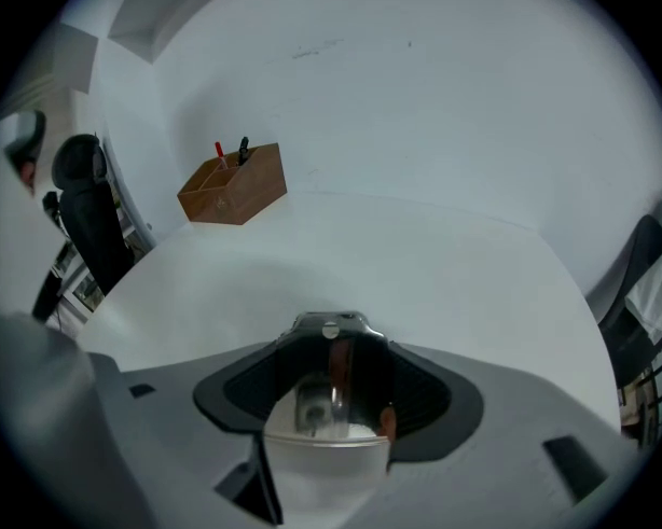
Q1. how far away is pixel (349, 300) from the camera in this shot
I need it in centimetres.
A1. 16.6

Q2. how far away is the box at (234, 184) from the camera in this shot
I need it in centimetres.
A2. 22.6

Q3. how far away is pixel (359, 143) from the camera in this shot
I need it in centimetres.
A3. 25.4

